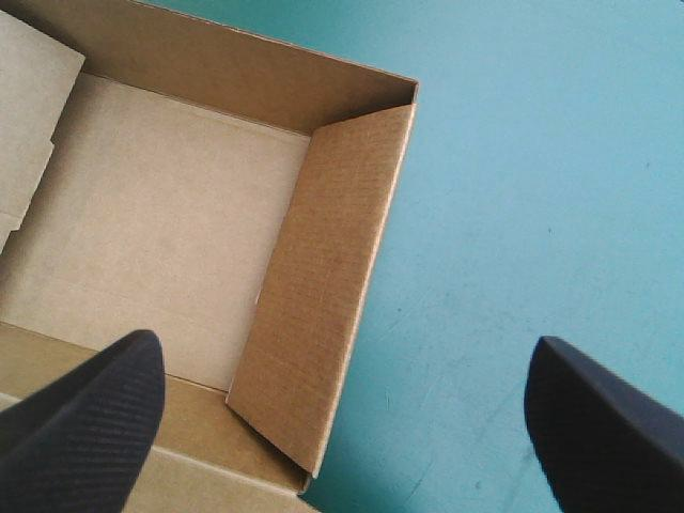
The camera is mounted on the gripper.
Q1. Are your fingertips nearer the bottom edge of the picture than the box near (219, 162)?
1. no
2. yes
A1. 2

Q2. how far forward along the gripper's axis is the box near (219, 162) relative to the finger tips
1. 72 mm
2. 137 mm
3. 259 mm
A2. 3

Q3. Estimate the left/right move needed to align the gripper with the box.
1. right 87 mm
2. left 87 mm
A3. 2

